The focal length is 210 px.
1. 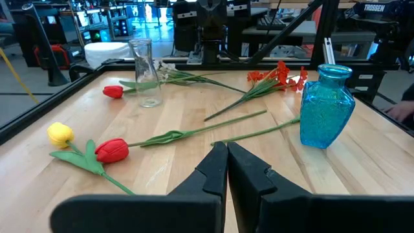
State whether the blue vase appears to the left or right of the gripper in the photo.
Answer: Right
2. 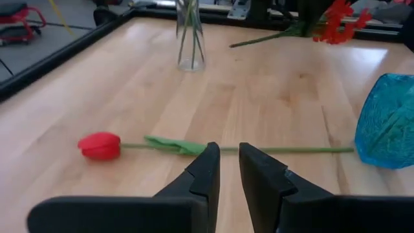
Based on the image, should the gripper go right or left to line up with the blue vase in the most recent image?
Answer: Right
